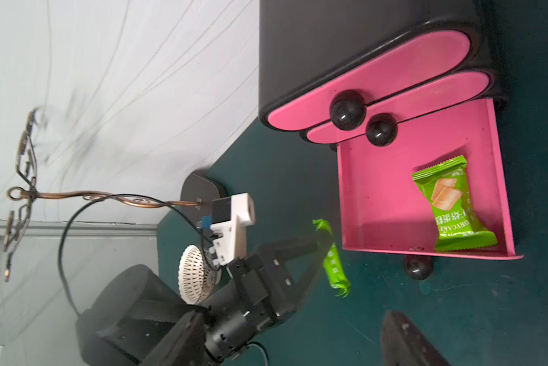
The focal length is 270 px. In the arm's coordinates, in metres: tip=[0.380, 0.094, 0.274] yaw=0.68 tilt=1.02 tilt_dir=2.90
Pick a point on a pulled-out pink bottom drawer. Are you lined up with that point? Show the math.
Pulled-out pink bottom drawer: pixel (387, 220)
Going straight down, the gripper lands at: (472, 287)
Gap right in the picture ≈ -0.076 m
Gap up in the picture ≈ 0.069 m
Picture right, in the arm's axes = (cos(yaw), sin(yaw)) = (cos(0.68), sin(0.68)) = (0.778, 0.629)
Picture up, in the arm's axes = (-sin(yaw), cos(yaw)) = (-0.629, 0.778)
Move = gap right × picture right + gap up × picture up = -0.076 × (0.778, 0.629) + 0.069 × (-0.629, 0.778) = (-0.103, 0.006) m
New position = tip + move = (0.380, 0.094) + (-0.103, 0.006) = (0.277, 0.100) m
Length of the move = √((-0.103)² + 0.006²) = 0.103 m
Lined up (within 0.02 m)? 0.103 ≥ 0.02, so no
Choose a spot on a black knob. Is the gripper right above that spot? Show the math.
Black knob: pixel (347, 108)
Going straight down, the gripper lands at: (472, 287)
Gap right in the picture ≈ -0.032 m
Gap up in the picture ≈ 0.135 m
Picture right, in the arm's axes = (cos(yaw), sin(yaw)) = (cos(0.68), sin(0.68)) = (0.778, 0.629)
Picture up, in the arm's axes = (-sin(yaw), cos(yaw)) = (-0.629, 0.778)
Move = gap right × picture right + gap up × picture up = -0.032 × (0.778, 0.629) + 0.135 × (-0.629, 0.778) = (-0.110, 0.085) m
New position = tip + move = (0.380, 0.094) + (-0.110, 0.085) = (0.270, 0.179) m
Length of the move = √((-0.110)² + 0.085²) = 0.139 m
Lined up (within 0.02 m)? 0.139 ≥ 0.02, so no
